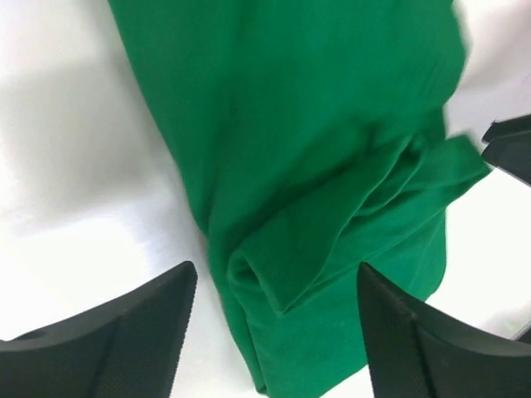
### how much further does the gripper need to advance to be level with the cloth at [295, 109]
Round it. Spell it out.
Eight centimetres

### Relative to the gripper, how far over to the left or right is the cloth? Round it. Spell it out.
Right one centimetre

